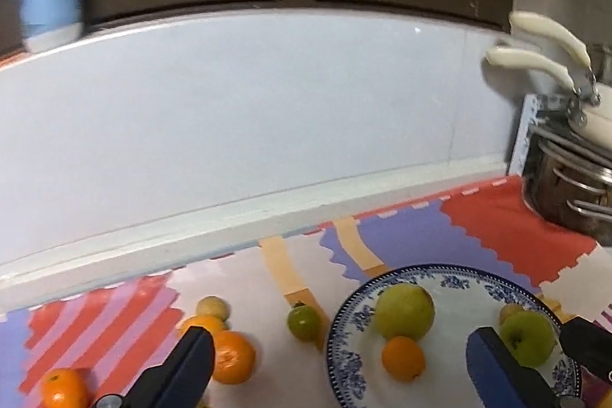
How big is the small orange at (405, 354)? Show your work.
Actual size ≈ 3.0 cm
Edge pixels: (388, 373), (417, 343)
Size in pixels = √((417 − 388)² + (373 − 343)²) = 42 px
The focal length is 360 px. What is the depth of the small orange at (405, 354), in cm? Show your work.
Distance = focal length × actual size / size in pixels = 360 × 3.0 / 42 = 25.7 cm
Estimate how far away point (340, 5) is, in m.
0.36
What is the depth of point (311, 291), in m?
0.34
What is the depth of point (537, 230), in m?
0.44
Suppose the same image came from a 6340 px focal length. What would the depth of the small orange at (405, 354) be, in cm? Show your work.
Distance = focal length × actual size / size in pixels = 6340 × 3.0 / 42 = 452.9 cm
